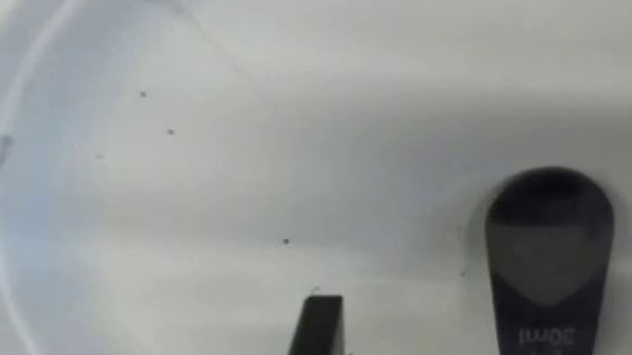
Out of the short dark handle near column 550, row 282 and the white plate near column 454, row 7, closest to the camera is the white plate.
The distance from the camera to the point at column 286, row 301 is 19.6 cm.
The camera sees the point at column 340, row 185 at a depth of 17.8 cm.
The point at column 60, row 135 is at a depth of 17.4 cm.
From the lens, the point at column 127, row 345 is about 20.1 cm away.
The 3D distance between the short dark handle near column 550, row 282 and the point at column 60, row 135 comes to 11.1 cm.
